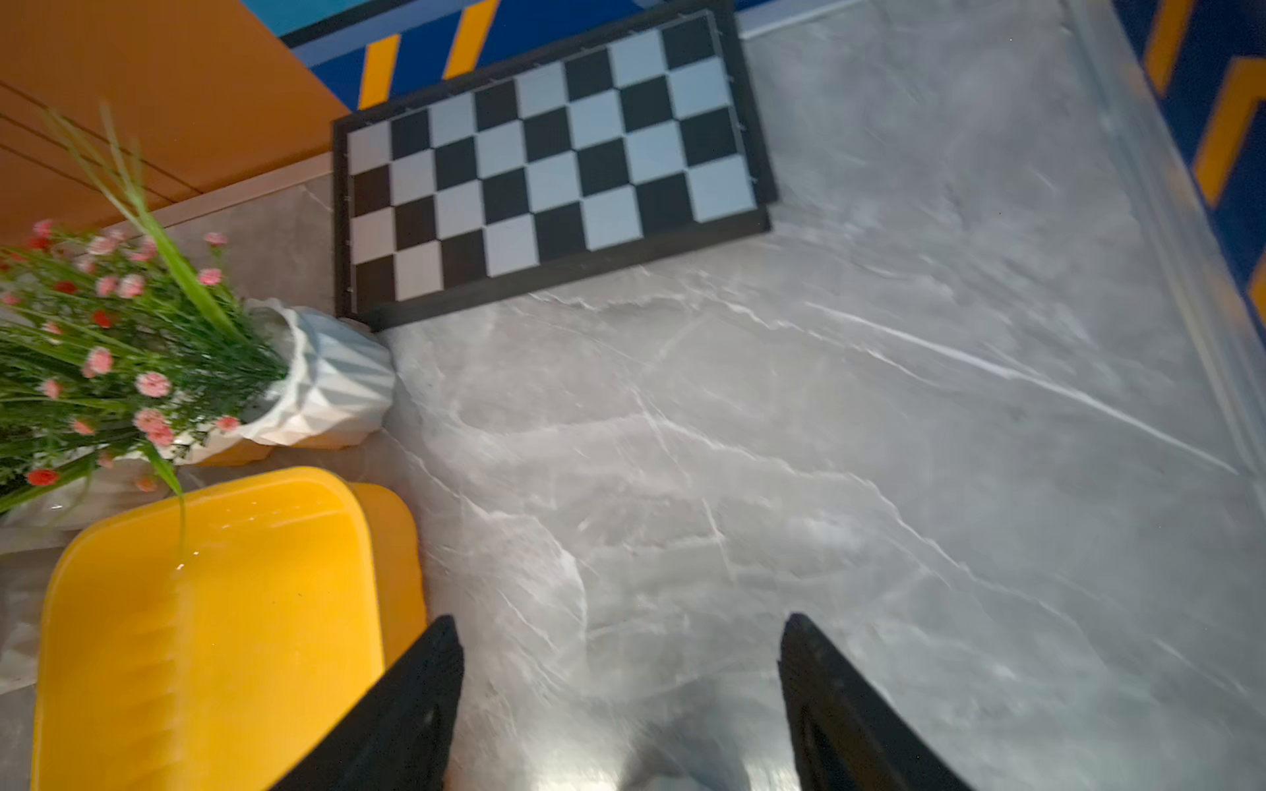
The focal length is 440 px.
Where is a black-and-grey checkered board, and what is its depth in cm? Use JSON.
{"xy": [587, 155], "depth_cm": 30.5}
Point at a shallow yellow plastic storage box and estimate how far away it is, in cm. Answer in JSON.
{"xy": [204, 666], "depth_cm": 33.9}
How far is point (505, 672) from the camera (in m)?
0.296
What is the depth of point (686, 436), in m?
0.298
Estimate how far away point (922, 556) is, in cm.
25.9
